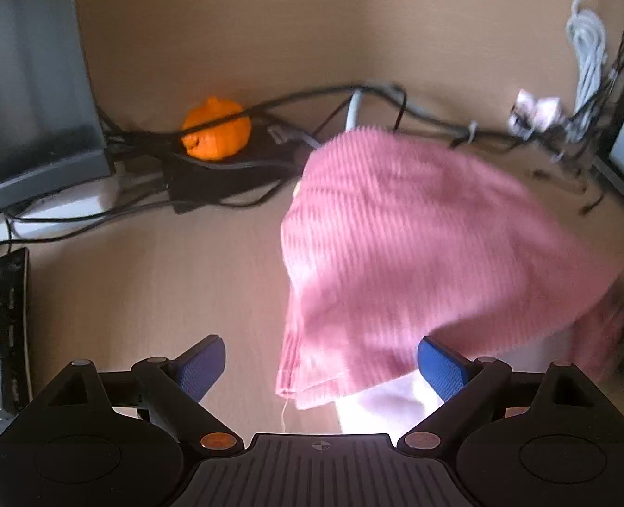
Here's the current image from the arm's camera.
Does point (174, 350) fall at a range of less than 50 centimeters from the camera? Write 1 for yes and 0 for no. 1
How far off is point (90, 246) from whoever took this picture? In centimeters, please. 24.5 centimeters
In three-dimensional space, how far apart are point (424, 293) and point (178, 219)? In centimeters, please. 19.8 centimeters
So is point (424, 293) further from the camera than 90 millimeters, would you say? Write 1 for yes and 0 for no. 1
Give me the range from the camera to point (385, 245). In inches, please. 6.4 inches
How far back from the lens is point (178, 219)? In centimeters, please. 26.4 centimeters
